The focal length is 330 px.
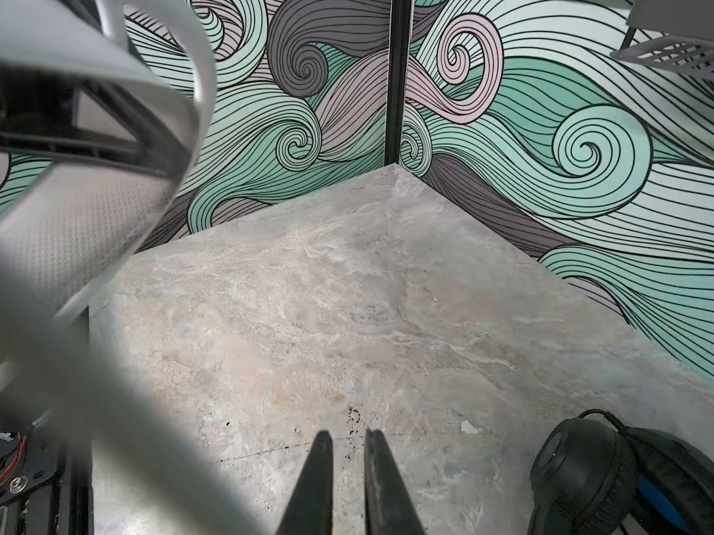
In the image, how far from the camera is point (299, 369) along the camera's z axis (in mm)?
463

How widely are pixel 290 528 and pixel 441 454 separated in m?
0.380

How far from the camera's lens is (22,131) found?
0.114 m

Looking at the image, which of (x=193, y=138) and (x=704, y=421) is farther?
(x=704, y=421)

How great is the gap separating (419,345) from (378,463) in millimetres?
425

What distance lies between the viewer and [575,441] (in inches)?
12.37

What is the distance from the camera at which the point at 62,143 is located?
11.6 cm

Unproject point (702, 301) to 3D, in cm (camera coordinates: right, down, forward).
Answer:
(45.7, 4.1, 45.2)

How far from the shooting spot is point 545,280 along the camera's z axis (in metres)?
0.578

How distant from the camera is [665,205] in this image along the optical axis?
0.450 meters

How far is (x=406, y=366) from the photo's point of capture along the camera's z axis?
1.532ft

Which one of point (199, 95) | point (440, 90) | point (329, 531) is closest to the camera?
point (329, 531)

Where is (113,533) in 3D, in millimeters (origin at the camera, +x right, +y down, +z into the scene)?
(-250, 255, 336)

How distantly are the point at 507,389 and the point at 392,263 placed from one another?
0.861 ft

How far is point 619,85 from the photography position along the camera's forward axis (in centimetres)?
44.6

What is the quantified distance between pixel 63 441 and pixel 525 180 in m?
0.771

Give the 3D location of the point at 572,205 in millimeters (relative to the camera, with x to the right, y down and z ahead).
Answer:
(354, -97, 553)

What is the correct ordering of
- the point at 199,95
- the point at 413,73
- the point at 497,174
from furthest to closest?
the point at 413,73, the point at 497,174, the point at 199,95

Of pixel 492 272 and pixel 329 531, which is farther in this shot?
pixel 492 272

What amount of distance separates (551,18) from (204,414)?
706 millimetres

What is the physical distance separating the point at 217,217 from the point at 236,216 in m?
0.045

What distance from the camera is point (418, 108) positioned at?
30.39 inches

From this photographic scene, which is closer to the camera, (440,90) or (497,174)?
(497,174)
